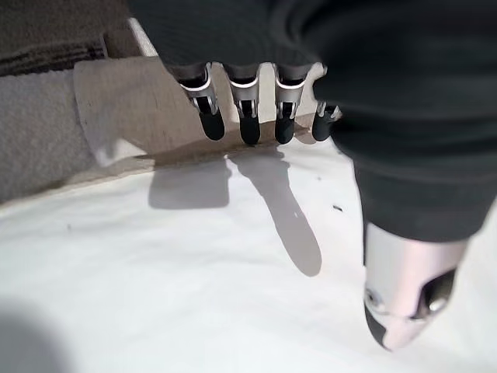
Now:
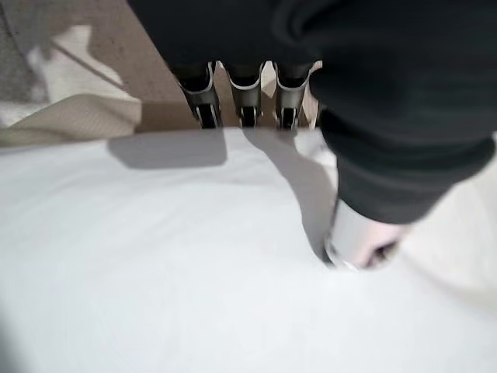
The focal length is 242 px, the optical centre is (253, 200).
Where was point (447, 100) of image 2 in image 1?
moved
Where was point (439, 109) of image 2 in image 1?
moved
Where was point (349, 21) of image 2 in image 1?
on the gripper
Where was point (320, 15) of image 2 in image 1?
on the gripper
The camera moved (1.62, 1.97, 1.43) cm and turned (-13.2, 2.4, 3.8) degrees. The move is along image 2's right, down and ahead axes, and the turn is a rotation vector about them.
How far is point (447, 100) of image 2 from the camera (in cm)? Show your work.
Same point in image 1: it moved, so can't triangulate
Depth by eye ~ 7.5 cm
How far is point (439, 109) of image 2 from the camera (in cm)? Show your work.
Same point in image 1: it moved, so can't triangulate
Depth by eye ~ 7.7 cm
